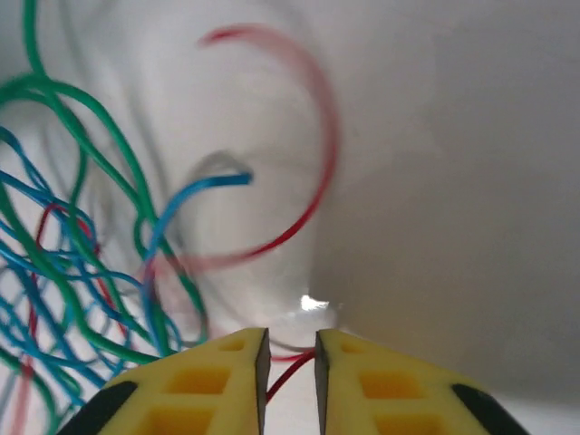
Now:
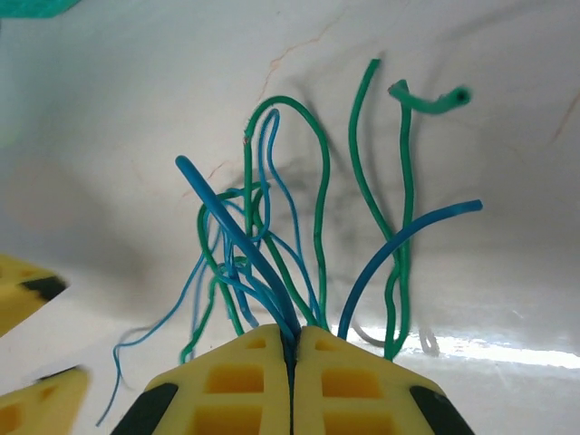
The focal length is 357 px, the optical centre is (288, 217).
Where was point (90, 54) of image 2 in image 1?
out of view
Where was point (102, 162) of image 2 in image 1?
out of view
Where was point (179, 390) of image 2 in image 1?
on the gripper
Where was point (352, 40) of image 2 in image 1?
out of view
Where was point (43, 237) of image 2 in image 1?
out of view
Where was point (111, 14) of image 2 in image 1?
out of view
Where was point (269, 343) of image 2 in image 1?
on the gripper
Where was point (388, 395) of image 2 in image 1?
on the gripper
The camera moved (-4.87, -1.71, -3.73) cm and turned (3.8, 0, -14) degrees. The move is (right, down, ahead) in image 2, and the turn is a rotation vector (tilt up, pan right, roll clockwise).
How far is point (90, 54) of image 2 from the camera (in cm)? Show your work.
In image 1: out of view, so can't triangulate
Depth by eye ~ 21.1 cm
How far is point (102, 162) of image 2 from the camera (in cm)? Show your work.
In image 1: out of view, so can't triangulate
Depth by eye ~ 22.2 cm
